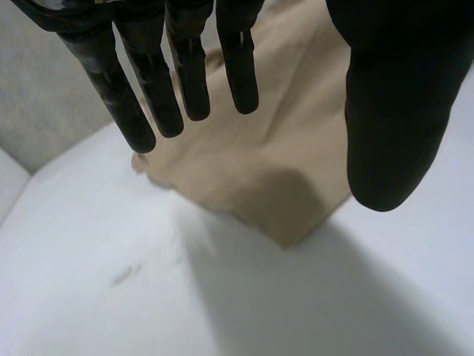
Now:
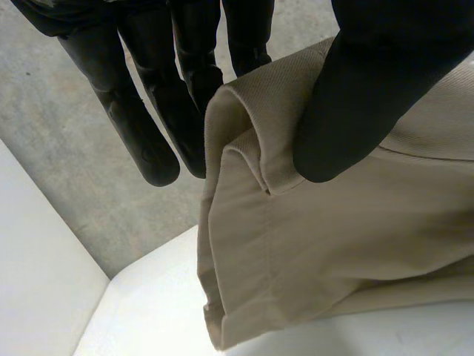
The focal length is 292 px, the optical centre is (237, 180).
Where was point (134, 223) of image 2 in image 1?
[49, 118]
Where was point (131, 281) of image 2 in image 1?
[52, 171]
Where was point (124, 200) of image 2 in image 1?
[32, 92]
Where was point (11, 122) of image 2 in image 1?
out of view
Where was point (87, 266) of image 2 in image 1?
[1, 161]
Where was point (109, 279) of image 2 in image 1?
[31, 175]
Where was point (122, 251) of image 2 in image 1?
[41, 147]
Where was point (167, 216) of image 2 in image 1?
[86, 110]
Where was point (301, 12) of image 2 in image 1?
out of view
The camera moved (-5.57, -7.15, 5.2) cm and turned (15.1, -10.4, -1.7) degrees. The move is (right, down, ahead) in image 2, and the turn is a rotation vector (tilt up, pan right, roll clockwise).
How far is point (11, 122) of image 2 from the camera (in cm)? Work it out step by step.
Same point in image 1: out of view, so can't triangulate
Estimated depth ≈ 61.9 cm
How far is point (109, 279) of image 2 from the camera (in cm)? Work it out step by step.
Same point in image 1: (31, 175)
Lens distortion: small
Corrected for the turn = (31, 175) rotated by (-15.1, 10.4, 1.7) degrees = (97, 245)
Disparity in y = 245 − 279 = -34 px
Pixels from centre = 245 − 180 = 65 px
Depth = (focal length × move down − pixels from centre × move ahead) ÷ disparity = (292 × (-7.15) − 65 × 5.2) ÷ (-34) = (-2087.8 − 338) ÷ (-34) = -2425.8 ÷ (-34) = 71.3 cm
